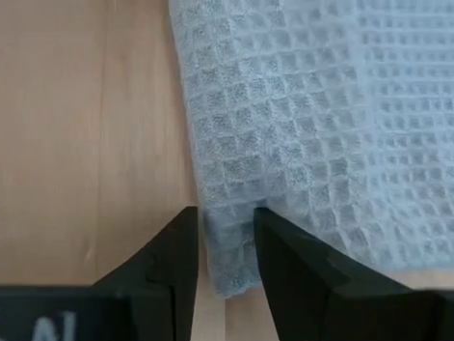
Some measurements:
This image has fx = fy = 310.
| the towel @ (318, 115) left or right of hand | right |
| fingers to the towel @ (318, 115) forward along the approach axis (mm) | 23 |
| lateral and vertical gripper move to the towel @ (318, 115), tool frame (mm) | 38 right, then 35 up |
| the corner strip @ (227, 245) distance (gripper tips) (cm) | 0.8 |
